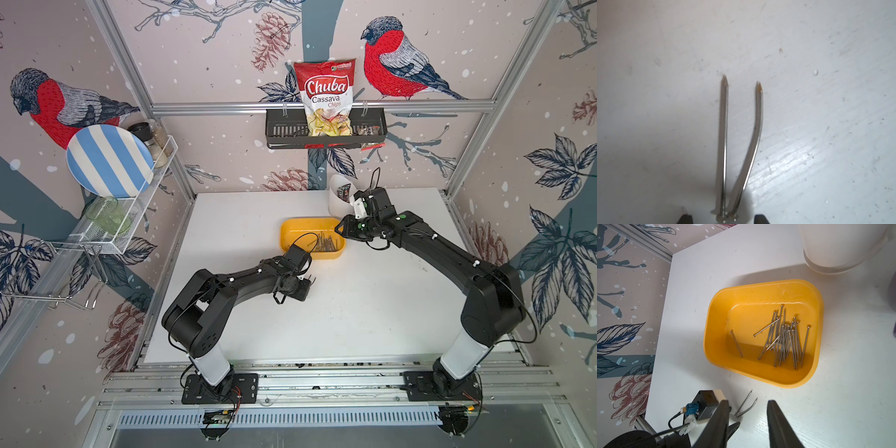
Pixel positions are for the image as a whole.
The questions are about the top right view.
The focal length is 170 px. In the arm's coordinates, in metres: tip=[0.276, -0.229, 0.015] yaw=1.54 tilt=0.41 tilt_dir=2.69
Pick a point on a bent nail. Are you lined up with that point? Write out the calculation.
Bent nail: pixel (753, 146)
Where the gripper would land: (723, 216)
Gap right in the image ~ 0.018 m
Gap up in the image ~ 0.039 m
Image right, in the arm's axes = (cos(yaw), sin(yaw)) = (cos(1.54), sin(1.54)) = (0.031, 1.000)
Image up, in the arm's axes = (-sin(yaw), cos(yaw)) = (-1.000, 0.031)
Move = gap right * image right + gap up * image up = 0.018 * (0.031, 1.000) + 0.039 * (-1.000, 0.031) = (-0.038, 0.019) m
Goal = tip + move = (0.276, -0.229) + (-0.038, 0.019) = (0.238, -0.210) m
Length of the move = sqrt((-0.038)**2 + 0.019**2) = 0.042 m
Lined up (within 0.02 m)? 0.042 >= 0.02, so no
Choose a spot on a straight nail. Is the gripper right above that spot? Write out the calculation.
Straight nail: pixel (724, 104)
Where the gripper would land: (723, 216)
Gap right in the image ~ 0.000 m
Gap up in the image ~ 0.062 m
Image right, in the arm's axes = (cos(yaw), sin(yaw)) = (cos(1.54), sin(1.54)) = (0.031, 1.000)
Image up, in the arm's axes = (-sin(yaw), cos(yaw)) = (-1.000, 0.031)
Move = gap right * image right + gap up * image up = 0.000 * (0.031, 1.000) + 0.062 * (-1.000, 0.031) = (-0.062, 0.002) m
Goal = tip + move = (0.276, -0.229) + (-0.062, 0.002) = (0.214, -0.227) m
Length of the move = sqrt((-0.062)**2 + 0.002**2) = 0.062 m
Lined up (within 0.02 m)? 0.062 >= 0.02, so no
